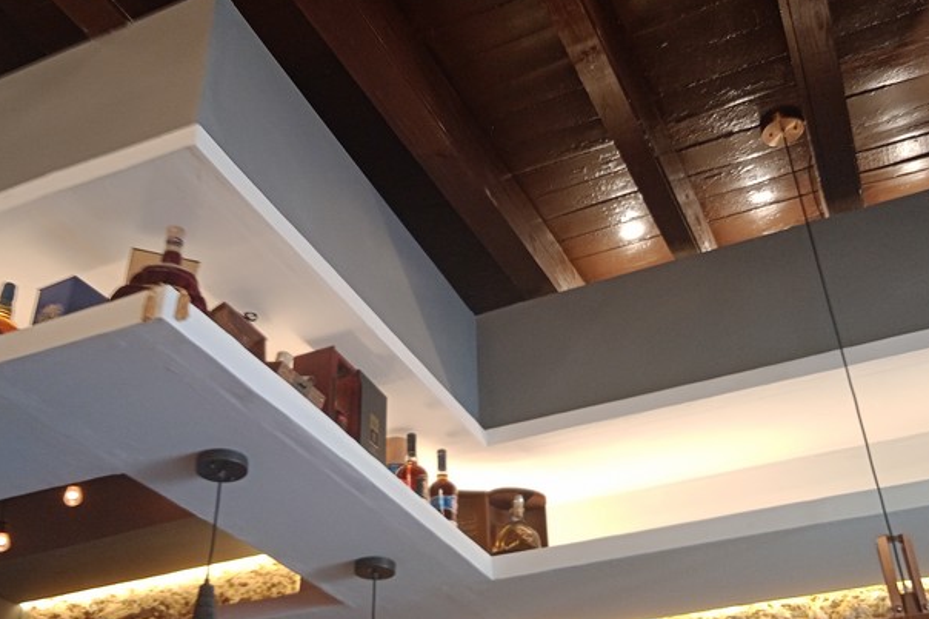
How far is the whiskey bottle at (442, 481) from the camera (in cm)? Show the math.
Endpoints: (443, 448), (443, 516)
True size ≈ 19.6 cm
Apparent size = 516 - 448 = 68 px
Focal length ≈ 990 px
Distance from the camera = focal length · true size / apparent size = 990 · 19.6 / 68 = 285.4 cm
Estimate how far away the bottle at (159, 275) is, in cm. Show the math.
Endpoints: (110, 300), (206, 300)
True size ≈ 18.3 cm
Apparent size = 206 - 110 = 96 px
Distance from the camera = focal length · true size / apparent size = 990 · 18.3 / 96 = 188.7 cm
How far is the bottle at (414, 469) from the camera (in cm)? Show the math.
Endpoints: (407, 433), (426, 498)
True size ≈ 18.4 cm
Apparent size = √((426 - 407)² + (498 - 433)²) = 68 px
Distance from the camera = focal length · true size / apparent size = 990 · 18.4 / 68 = 267.9 cm
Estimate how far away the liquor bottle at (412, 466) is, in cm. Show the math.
Endpoints: (407, 433), (425, 498)
True size ≈ 18.3 cm
Apparent size = √((425 - 407)² + (498 - 433)²) = 67 px
Distance from the camera = focal length · true size / apparent size = 990 · 18.3 / 67 = 270.4 cm
